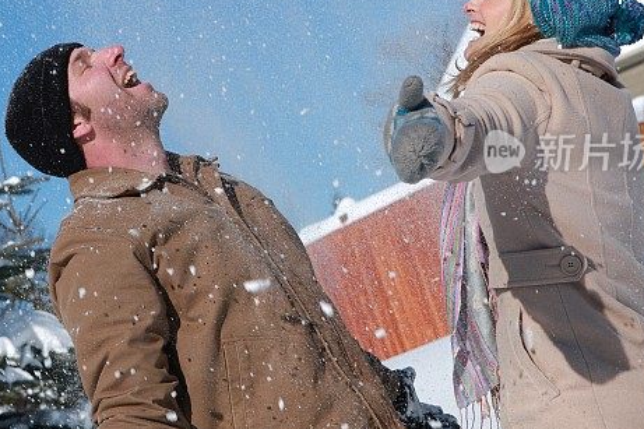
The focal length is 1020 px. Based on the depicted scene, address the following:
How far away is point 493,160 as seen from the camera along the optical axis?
73.4 inches

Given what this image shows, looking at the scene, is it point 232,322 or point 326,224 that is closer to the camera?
point 232,322

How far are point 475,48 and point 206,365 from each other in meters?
0.96

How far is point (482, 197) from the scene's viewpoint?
2.19 metres

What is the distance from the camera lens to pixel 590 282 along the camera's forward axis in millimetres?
2123

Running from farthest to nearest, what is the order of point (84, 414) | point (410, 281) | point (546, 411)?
point (410, 281), point (84, 414), point (546, 411)

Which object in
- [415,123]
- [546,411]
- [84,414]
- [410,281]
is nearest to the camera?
[415,123]

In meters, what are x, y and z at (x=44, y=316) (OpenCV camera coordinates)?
(-1.77, 0.65, 6.40)

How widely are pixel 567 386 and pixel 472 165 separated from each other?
1.78 feet

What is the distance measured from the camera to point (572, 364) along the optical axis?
208 centimetres

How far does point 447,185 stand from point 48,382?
4305 mm

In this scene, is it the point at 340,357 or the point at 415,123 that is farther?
the point at 340,357

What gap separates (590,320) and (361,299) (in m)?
16.5

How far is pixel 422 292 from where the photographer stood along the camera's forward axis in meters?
17.9

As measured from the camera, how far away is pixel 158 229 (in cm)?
225

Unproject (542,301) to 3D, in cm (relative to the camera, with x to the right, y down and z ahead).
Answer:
(45, 17, 212)

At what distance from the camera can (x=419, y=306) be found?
17983 mm

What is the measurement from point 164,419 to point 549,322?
80 centimetres

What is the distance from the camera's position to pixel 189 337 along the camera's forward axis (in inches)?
86.7

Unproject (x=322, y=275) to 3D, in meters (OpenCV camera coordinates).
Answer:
(-0.01, 1.16, 19.51)

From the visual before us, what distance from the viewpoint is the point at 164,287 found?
7.33 feet

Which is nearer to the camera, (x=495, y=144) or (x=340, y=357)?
(x=495, y=144)

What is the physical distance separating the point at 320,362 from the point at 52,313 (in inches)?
196
